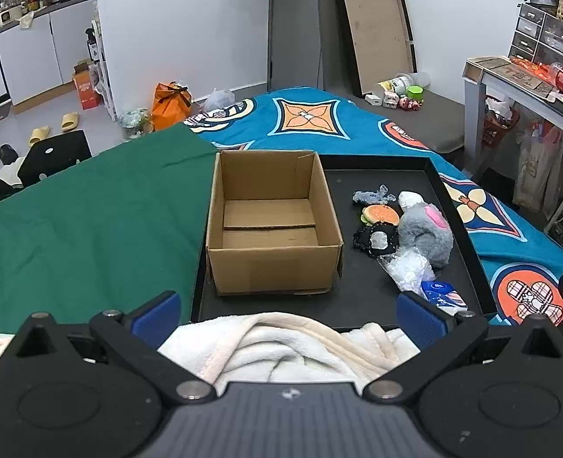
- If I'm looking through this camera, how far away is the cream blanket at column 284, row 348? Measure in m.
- 0.308 meters
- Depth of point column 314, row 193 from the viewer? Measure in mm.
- 498 millimeters
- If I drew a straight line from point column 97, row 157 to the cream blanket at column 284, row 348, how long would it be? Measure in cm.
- 62.1 centimeters
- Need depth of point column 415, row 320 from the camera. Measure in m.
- 0.117 meters
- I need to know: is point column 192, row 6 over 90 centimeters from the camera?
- yes
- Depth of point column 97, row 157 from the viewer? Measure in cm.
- 66.1 centimeters
